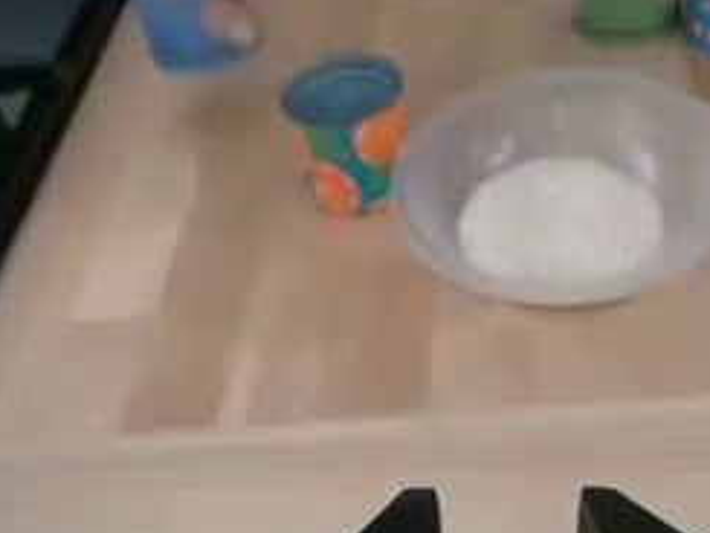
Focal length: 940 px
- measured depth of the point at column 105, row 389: 452 millimeters
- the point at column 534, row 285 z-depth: 399 millimeters
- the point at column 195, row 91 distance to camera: 626 millimeters
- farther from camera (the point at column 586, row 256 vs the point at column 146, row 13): the point at column 146, row 13
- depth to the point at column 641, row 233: 443 millimeters
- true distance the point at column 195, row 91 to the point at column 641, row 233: 315 millimeters
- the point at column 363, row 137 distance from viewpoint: 474 millimeters
